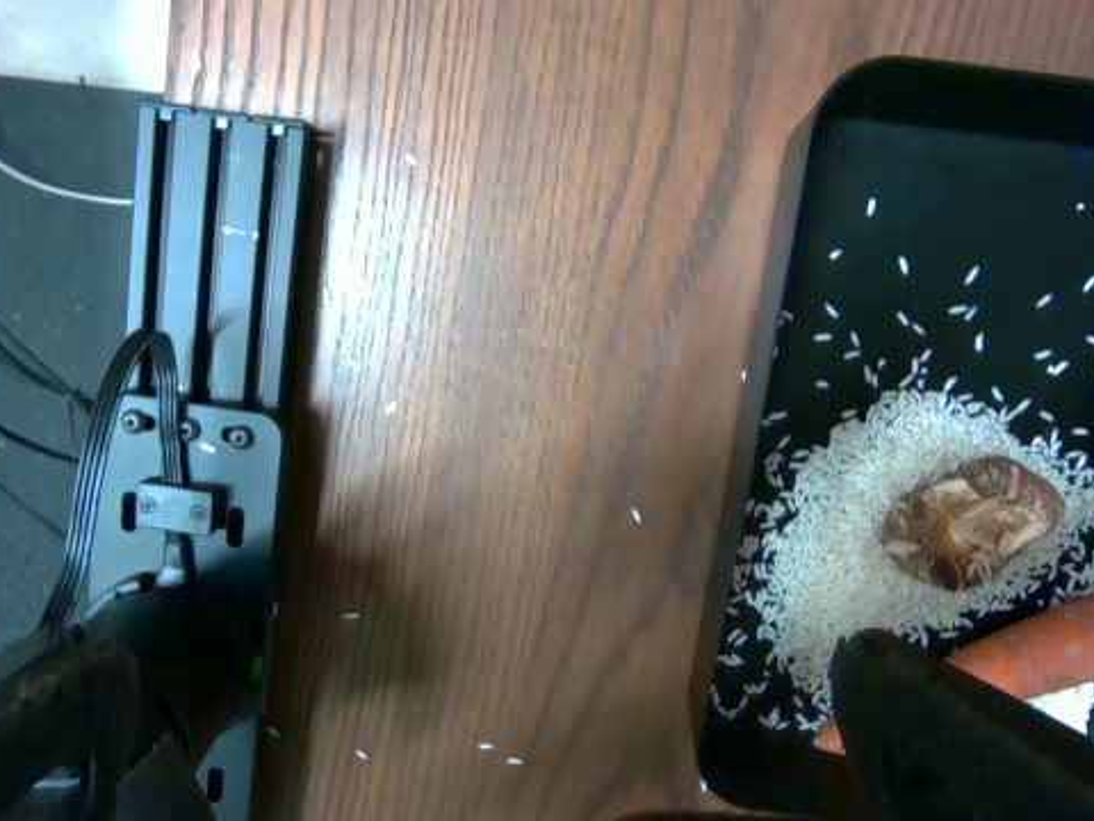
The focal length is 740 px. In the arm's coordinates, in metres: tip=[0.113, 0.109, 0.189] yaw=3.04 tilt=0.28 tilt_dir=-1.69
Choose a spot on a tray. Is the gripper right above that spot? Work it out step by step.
Tray: pixel (1015, 174)
Spot straight below the gripper: (481, 408)
Error right in the picture ≈ 0.195 m
Error up in the picture ≈ 0.091 m
Picture right, in the arm's axes = (cos(yaw), sin(yaw)) = (cos(3.04), sin(3.04)) = (-0.995, 0.101)
Picture up, in the arm's axes = (-sin(yaw), cos(yaw)) = (-0.101, -0.995)
Move = error right × picture right + error up × picture up = 0.195 × (-0.995, 0.101) + 0.091 × (-0.101, -0.995) = (-0.203, -0.071) m
Goal = tip + move = (0.113, 0.109) + (-0.203, -0.071) = (-0.090, 0.038) m
Distance to move = √((-0.203)² + (-0.071)²) = 0.215 m
Lined up (within 0.02 m)? 0.215 ≥ 0.02, so no
